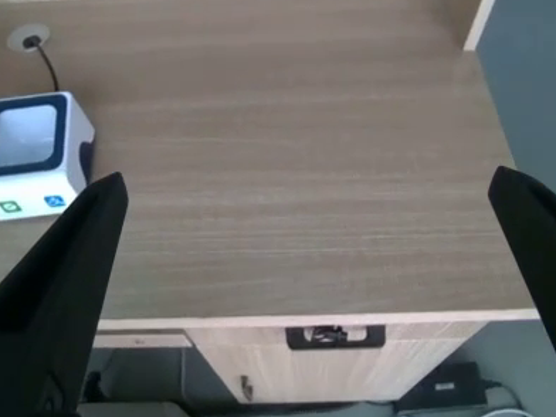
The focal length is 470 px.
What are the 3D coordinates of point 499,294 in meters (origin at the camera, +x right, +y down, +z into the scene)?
(0.205, 0.079, 0.429)

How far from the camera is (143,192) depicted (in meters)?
0.482

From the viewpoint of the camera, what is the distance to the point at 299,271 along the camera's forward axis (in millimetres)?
437

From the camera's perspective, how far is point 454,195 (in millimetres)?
477

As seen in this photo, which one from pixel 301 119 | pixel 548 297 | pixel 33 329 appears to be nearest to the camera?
pixel 33 329

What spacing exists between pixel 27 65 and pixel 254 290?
42.5 cm

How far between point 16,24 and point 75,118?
0.271 metres

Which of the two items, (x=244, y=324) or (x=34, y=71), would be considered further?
(x=34, y=71)

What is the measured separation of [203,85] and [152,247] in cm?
21.9

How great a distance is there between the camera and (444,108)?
53.4 centimetres

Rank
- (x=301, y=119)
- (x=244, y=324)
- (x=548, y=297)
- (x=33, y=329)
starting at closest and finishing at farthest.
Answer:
(x=33, y=329) → (x=548, y=297) → (x=244, y=324) → (x=301, y=119)

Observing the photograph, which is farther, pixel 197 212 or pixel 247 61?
pixel 247 61

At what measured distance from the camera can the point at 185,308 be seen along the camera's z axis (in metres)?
0.420

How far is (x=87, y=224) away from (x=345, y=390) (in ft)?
2.664

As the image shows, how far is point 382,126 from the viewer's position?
522 mm

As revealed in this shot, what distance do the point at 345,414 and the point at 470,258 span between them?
723 millimetres

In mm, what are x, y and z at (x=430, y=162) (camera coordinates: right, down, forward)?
(163, -49, 497)

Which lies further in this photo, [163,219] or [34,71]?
[34,71]

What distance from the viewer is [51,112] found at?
46.0 cm

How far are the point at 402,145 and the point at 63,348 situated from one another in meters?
0.471

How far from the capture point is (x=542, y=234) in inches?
3.87

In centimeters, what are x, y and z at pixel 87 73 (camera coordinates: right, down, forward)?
(-23.9, -17.0, 57.5)

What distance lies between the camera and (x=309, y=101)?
0.542m
